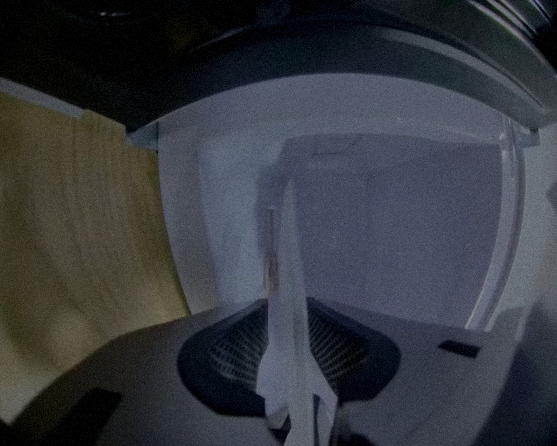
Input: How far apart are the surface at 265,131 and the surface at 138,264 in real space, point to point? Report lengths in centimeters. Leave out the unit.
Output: 11
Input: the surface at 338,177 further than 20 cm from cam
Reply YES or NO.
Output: YES
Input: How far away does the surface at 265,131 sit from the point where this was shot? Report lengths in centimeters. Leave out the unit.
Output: 7
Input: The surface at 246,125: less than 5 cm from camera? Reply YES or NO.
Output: NO
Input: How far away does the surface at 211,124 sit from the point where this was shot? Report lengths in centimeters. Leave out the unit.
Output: 7
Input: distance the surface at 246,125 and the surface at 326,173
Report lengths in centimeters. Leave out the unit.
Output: 25
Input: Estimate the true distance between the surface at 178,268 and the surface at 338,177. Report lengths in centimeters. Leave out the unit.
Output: 30
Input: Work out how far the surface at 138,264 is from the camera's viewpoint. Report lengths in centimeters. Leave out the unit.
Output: 8
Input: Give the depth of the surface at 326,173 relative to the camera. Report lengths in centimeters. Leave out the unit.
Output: 28
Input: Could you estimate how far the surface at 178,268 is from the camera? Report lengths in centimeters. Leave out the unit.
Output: 9
